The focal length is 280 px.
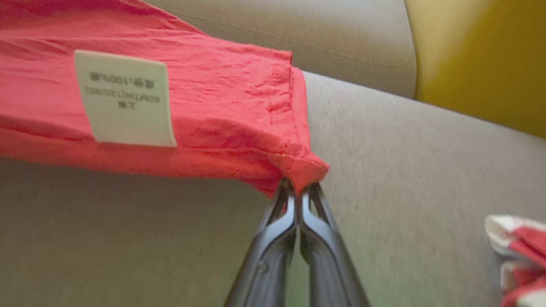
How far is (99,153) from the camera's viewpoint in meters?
0.14

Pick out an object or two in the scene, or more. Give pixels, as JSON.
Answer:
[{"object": "white label", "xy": [123, 99]}]

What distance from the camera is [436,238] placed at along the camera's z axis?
162 millimetres

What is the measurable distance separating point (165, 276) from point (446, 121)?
27.5cm

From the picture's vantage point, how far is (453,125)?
26.2 cm

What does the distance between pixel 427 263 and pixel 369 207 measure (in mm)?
45

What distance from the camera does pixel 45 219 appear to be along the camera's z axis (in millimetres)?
150

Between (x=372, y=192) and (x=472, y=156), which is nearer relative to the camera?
(x=372, y=192)

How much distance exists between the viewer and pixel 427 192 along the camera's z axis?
0.622 ft

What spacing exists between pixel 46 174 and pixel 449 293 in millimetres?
238

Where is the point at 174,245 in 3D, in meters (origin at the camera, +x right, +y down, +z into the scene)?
(-0.051, 0.048, 0.147)

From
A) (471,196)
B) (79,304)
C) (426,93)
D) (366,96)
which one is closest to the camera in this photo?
(79,304)

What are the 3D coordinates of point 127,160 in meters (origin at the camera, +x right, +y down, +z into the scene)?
(-0.067, 0.003, 0.134)

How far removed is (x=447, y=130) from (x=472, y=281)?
6.16 inches

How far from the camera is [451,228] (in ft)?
0.55

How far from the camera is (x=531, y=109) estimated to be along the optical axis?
35.9 centimetres

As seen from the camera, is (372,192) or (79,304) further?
(372,192)

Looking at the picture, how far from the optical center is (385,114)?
0.851 ft
